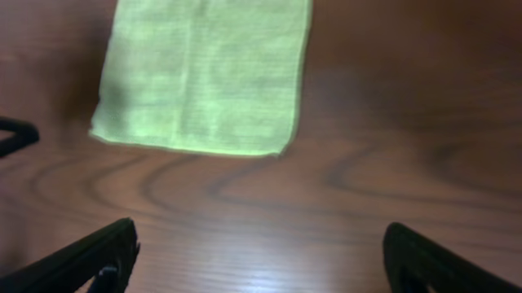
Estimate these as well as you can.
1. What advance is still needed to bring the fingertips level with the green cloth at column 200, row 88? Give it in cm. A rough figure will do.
26 centimeters.
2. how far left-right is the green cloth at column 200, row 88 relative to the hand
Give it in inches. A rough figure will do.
Left 3 inches.
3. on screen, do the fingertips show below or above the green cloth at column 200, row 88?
Below.
